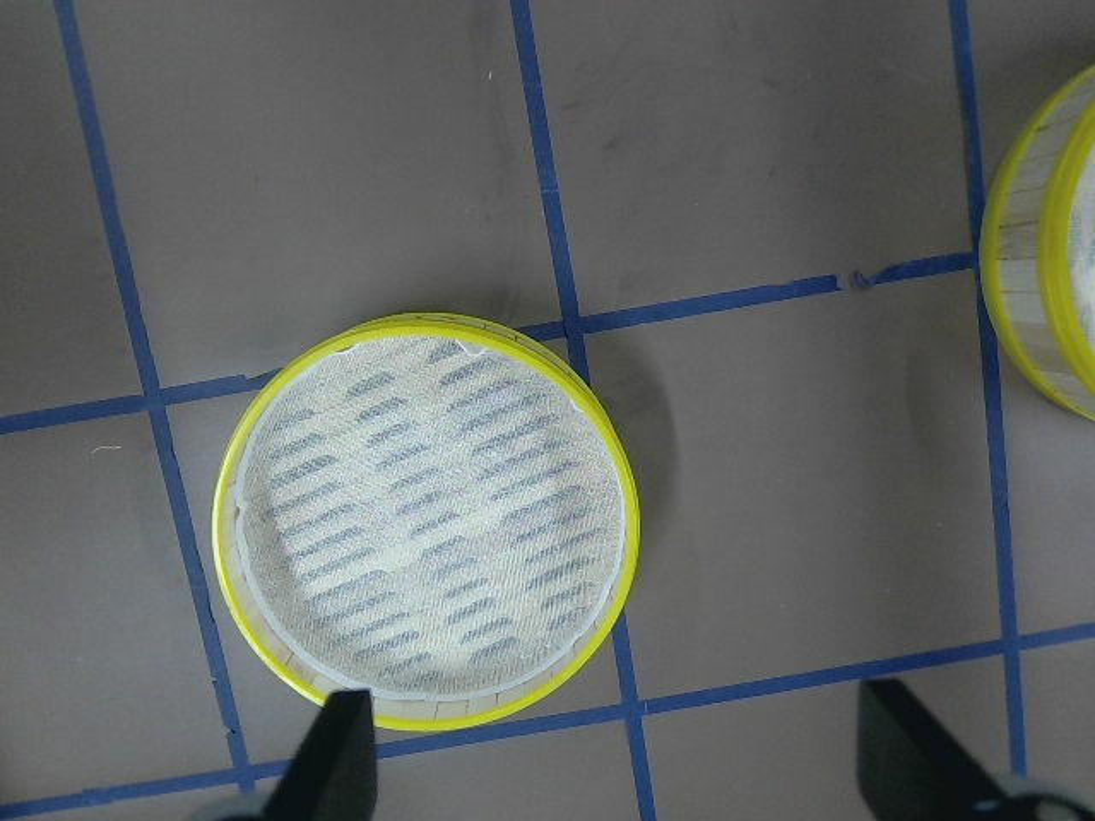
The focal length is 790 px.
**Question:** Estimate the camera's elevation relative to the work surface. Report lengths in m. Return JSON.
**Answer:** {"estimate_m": 0.458}

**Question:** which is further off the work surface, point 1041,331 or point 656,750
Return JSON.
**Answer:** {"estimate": "point 1041,331"}

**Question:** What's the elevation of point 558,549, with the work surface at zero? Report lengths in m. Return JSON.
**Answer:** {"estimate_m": 0.030}

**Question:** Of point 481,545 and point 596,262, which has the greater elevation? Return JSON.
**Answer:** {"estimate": "point 481,545"}

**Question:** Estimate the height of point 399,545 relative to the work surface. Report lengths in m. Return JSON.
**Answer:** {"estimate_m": 0.027}

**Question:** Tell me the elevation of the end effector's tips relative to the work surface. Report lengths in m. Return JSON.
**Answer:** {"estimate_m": 0.310}

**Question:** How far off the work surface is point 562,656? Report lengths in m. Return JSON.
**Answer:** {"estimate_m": 0.041}

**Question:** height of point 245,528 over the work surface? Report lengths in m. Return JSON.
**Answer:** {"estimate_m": 0.041}

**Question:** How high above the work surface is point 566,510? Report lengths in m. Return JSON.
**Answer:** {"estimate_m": 0.030}

